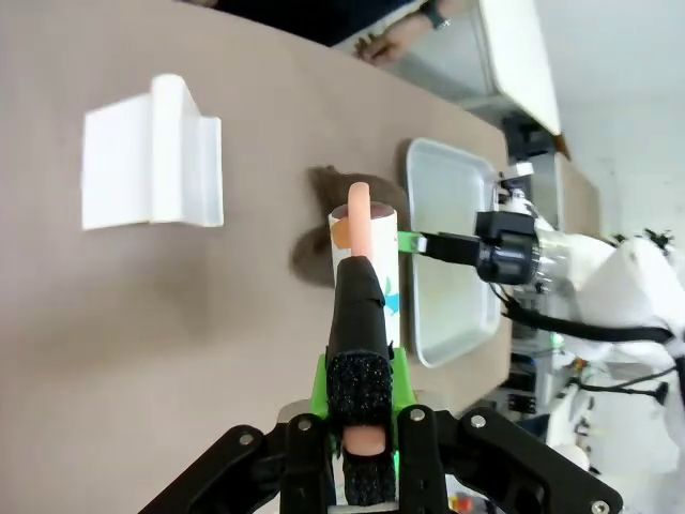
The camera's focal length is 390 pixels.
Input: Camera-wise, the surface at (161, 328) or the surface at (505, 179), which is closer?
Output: surface at (161, 328)
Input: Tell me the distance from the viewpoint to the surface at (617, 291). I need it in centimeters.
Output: 35
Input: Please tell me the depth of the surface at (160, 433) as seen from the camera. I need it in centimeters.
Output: 33
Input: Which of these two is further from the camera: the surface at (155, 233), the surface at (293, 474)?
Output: surface at (155, 233)
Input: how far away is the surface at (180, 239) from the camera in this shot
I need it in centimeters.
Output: 35
